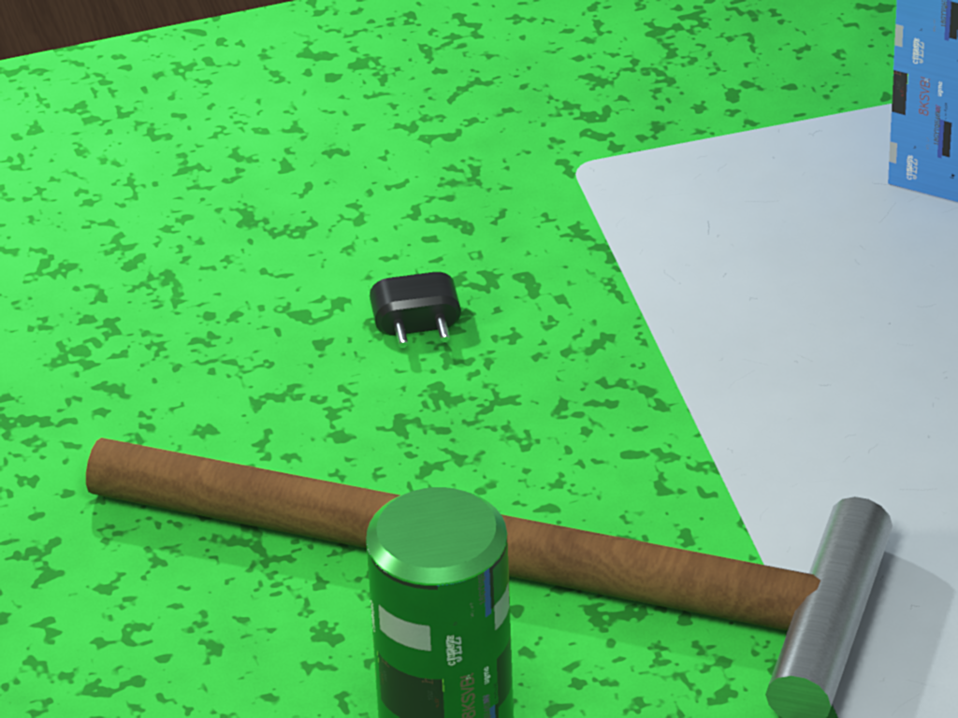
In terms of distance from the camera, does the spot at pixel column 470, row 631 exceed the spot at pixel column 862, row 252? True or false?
False.
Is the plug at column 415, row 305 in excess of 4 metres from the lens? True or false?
False.
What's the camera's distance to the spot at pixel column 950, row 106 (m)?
1.74
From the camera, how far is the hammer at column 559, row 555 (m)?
1.56
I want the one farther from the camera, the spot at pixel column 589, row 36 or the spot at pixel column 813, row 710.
spot at pixel column 589, row 36
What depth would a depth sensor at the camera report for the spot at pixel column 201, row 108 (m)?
1.85
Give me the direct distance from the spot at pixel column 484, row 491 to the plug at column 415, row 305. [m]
0.11
